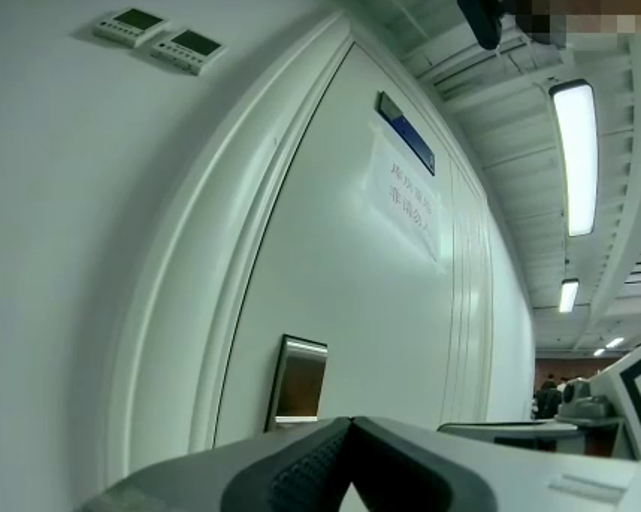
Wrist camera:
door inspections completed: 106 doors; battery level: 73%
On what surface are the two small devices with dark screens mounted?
On the wall beside the door
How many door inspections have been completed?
106 doors
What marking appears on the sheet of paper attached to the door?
The sheet bears two lines of reddish Chinese characters.
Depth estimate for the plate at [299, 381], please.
about 25.7 cm
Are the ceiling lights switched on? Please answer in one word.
Yes
